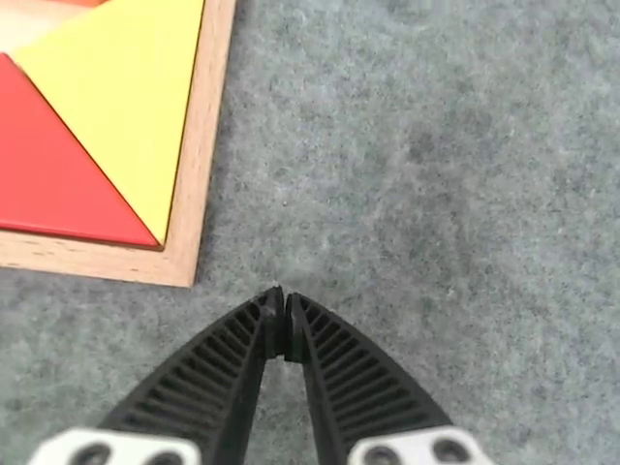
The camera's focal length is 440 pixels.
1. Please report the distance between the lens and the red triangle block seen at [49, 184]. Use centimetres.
Approx. 13.1 centimetres.
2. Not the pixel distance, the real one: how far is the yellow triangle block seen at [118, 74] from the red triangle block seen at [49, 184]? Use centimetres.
Approx. 4.0 centimetres.
